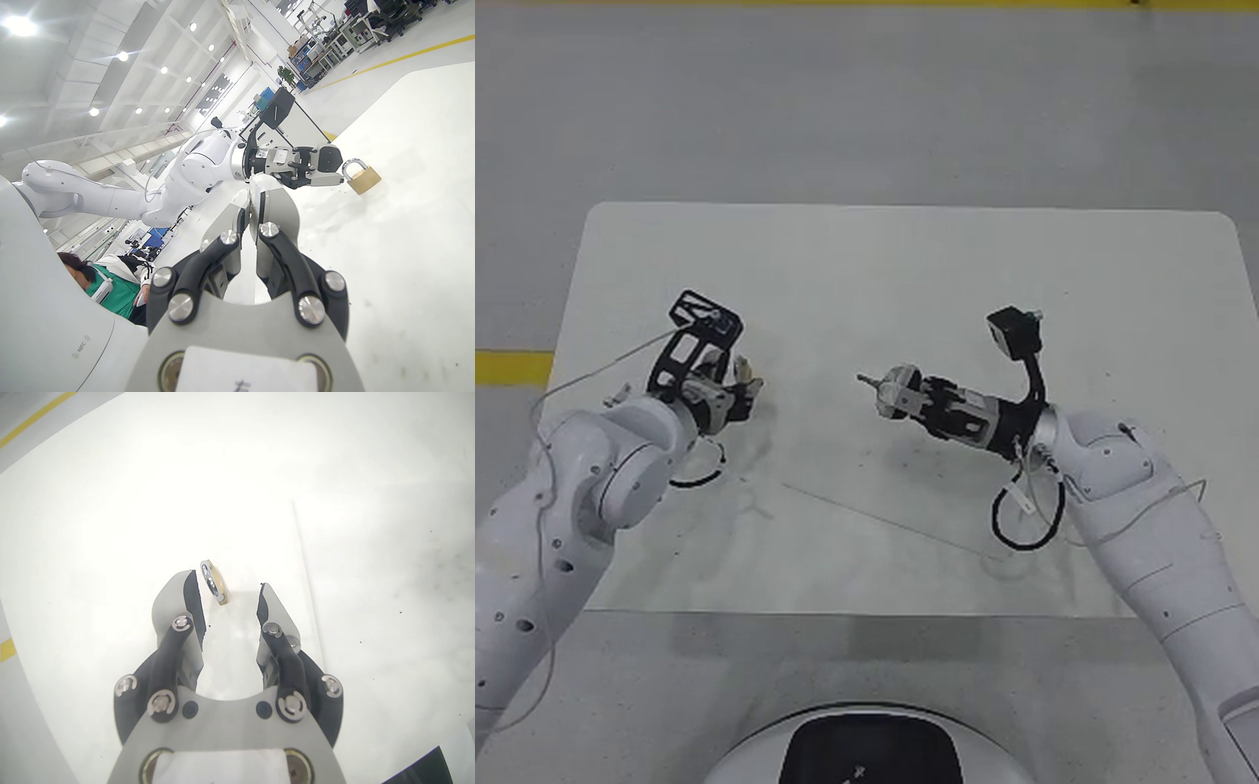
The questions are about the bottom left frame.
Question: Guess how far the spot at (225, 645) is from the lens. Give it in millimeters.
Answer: Maybe 189 mm.

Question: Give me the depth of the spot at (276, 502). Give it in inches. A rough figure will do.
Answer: It's 8 in away.

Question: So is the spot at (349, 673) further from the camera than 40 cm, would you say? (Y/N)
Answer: N.

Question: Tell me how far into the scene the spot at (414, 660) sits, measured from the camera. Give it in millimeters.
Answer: It's about 176 mm away.

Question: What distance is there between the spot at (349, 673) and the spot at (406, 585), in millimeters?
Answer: Around 114 mm.

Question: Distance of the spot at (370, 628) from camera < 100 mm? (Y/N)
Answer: N.

